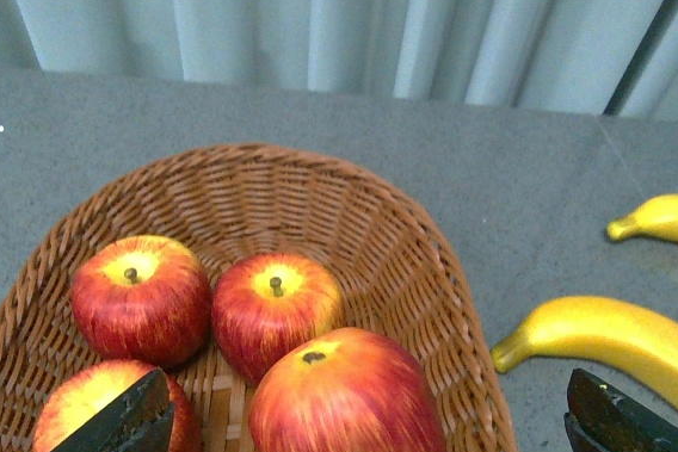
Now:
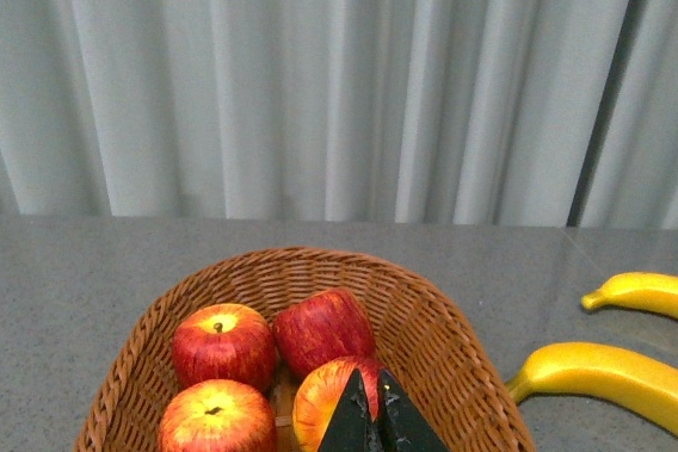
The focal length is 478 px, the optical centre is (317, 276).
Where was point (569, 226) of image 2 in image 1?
[608, 114]
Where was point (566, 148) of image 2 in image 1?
[630, 8]
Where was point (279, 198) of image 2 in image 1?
[252, 56]
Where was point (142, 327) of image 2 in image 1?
[36, 264]
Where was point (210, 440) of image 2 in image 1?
out of view
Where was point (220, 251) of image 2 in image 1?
[171, 128]
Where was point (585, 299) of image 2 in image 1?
[612, 228]
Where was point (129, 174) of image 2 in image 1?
[53, 14]
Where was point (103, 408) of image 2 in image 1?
out of view
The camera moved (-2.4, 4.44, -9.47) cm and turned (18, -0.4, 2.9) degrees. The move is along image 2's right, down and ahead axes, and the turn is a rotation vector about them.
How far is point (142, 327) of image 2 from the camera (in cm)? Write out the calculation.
Match in image 1: (36, 264)
Lens distortion: small
With the camera's turn undone = (36, 264) rotated by (-18, 0.4, -2.9) degrees = (31, 433)
Parallax in x = 31 − 142 = -111 px
Pixels from centre = 31 − 317 = -286 px
Depth = (focal length × move right − pixels from centre × move ahead) / parallax = (478 × (-2.4) − (-286) × (-9.47)) / (-111) = (-1147.2 − 2708.42) / (-111) = -3855.62 / (-111) = 34.7 cm
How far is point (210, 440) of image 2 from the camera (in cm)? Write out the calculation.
Match in image 1: out of view, so can't triangulate
Depth by eye ≈ 24.6 cm
